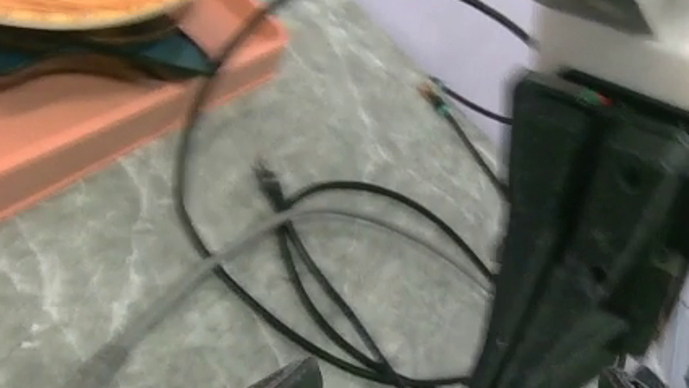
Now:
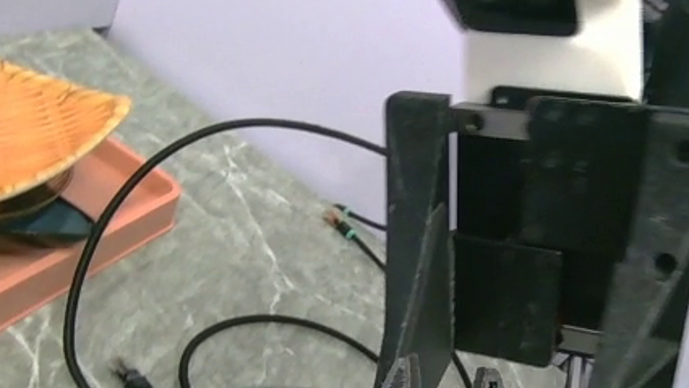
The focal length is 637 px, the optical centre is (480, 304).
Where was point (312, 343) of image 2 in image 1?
[402, 218]
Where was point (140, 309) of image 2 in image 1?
[242, 158]
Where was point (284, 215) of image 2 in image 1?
[380, 79]
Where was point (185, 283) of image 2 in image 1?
[285, 137]
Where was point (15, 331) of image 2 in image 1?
[125, 163]
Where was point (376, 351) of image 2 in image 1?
[462, 236]
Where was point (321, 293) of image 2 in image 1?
[413, 168]
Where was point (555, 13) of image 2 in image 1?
moved
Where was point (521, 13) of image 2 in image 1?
moved
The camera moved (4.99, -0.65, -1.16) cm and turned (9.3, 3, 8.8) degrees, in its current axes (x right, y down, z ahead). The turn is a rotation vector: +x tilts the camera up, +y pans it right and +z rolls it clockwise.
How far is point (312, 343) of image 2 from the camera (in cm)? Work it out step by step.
Same point in image 1: (402, 218)
Lens distortion: small
With the camera's turn undone = (402, 218) rotated by (-9.3, -3, -8.8) degrees = (364, 337)
Parallax in x = 364 - 312 = 52 px
Pixels from centre = 364 - 480 = -116 px
Depth = (focal length * move right - pixels from centre * move ahead) / parallax = (637 * 4.99 - (-116) * (-1.16)) / 52 = (3178.63 - 134.56) / 52 = 3044.07 / 52 = 58.5 cm
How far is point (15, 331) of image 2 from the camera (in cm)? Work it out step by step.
Same point in image 1: (125, 163)
Lens distortion: too large to triangulate
Depth: about 41.4 cm
